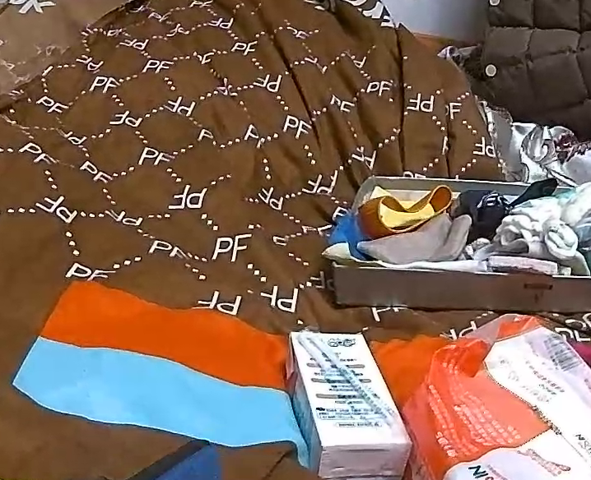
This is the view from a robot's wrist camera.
What depth does the camera see pixel x=509, y=289 at? Report lengths in mm. Tell me briefly.
Roughly 445mm from the viewpoint.
Estimate the real-world distance between pixel x=377, y=411 and pixel x=509, y=289. Report lengths in mm. Answer in a sentence.
I'd say 182mm.
what is distance of pixel x=518, y=277 to the camera
Report lengths in mm. Answer in a sentence.
The camera is 435mm from pixel x=518, y=277.
Roughly how far is pixel x=3, y=411 from pixel x=32, y=375 in the actual scene? Report lengths in mm. Tell me briefly.
Approximately 39mm.
What's the distance from my viewpoint to pixel x=32, y=375? Report lengths in mm. Answer in a sentence.
That's 297mm.
What depth would a depth sensor at the camera report for pixel x=511, y=432? Report lengths in mm. Tell me briefly.
Close to 275mm.
